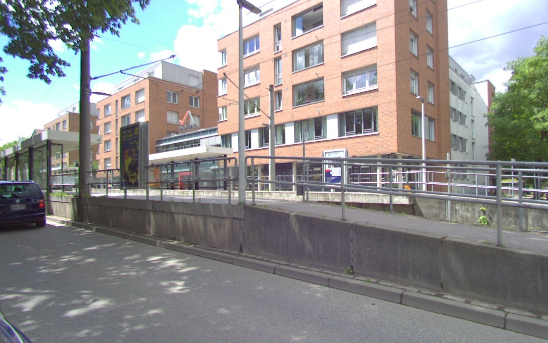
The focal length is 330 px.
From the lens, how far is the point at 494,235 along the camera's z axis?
13.3ft

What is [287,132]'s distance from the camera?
89.2 feet

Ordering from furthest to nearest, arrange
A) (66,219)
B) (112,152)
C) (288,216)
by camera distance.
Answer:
(112,152), (66,219), (288,216)

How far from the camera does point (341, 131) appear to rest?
951 inches

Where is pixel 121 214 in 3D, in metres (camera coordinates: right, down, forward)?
(-4.50, 1.24, 9.91)

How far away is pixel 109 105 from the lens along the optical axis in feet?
173

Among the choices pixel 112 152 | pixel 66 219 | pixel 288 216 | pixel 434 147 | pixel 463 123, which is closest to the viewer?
pixel 288 216

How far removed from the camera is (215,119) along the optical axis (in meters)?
51.1

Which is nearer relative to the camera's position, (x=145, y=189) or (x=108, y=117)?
(x=145, y=189)

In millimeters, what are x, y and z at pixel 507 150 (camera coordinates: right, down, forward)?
(20899, -1835, 29010)

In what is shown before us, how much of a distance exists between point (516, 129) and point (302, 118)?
53.8 ft

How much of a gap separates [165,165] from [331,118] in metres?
17.5

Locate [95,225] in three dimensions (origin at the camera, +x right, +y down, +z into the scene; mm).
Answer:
(-5981, 1760, 11288)

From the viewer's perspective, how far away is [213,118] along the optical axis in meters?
50.9

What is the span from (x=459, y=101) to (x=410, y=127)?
18.7m

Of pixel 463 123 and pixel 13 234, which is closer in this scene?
pixel 13 234

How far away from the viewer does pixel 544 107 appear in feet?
88.2

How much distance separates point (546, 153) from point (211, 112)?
1601 inches

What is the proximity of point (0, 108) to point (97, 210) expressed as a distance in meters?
23.5

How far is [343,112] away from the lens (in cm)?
2350

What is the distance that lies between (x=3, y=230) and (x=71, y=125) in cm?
6622

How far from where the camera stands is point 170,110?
1811 inches

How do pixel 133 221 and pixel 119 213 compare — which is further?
pixel 119 213
